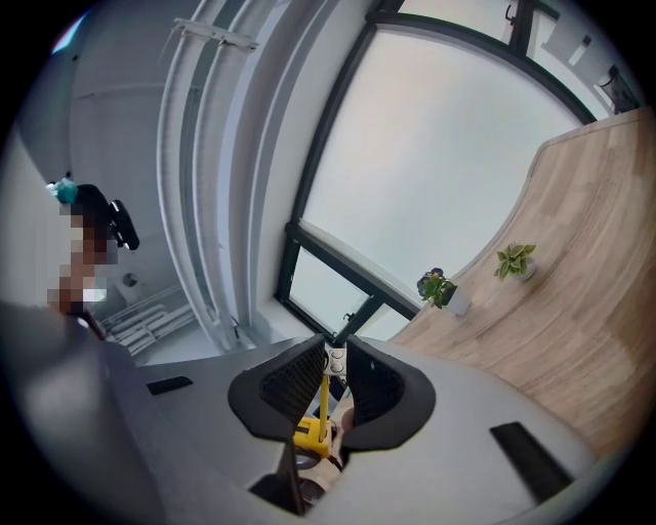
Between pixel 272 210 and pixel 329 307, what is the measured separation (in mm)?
948

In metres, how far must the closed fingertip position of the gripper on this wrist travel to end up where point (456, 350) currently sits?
0.384

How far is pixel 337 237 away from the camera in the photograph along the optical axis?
3.677 feet

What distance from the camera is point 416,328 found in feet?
1.854

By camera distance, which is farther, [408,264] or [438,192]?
[408,264]

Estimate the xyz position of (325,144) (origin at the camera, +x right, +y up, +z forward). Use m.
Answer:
(-0.070, 0.788, 0.883)

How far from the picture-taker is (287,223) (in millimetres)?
1183

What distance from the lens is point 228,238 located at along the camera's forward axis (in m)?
1.034

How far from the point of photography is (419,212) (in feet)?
2.597

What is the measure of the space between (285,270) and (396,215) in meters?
1.091

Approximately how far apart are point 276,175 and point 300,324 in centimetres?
139.5

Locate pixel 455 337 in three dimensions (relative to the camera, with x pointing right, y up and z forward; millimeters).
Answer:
(311, -197, 320)

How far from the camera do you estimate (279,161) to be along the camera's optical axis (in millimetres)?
762

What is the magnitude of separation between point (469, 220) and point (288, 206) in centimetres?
116.5

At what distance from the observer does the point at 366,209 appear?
3.075 feet

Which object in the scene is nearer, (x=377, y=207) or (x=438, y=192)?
(x=438, y=192)

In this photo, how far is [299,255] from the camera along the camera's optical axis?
131.2 centimetres

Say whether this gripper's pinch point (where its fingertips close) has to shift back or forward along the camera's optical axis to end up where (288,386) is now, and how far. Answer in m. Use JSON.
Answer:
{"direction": "back", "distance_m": 0.044}

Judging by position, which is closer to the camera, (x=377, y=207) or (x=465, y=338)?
(x=465, y=338)

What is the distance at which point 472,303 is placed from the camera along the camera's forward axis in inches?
13.37

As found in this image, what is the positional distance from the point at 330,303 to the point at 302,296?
0.329 metres

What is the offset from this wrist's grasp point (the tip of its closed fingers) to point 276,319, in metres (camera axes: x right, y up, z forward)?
(-0.617, -0.544, 1.399)

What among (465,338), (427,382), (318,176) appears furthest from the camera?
(318,176)

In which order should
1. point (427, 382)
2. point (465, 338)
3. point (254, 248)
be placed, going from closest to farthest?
point (427, 382) → point (465, 338) → point (254, 248)

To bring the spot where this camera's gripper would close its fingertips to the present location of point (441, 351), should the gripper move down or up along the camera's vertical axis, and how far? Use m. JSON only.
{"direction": "down", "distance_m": 0.188}

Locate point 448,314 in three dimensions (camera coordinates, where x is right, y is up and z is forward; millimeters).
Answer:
(363, -168, 422)

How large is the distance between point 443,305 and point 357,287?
31.98 inches
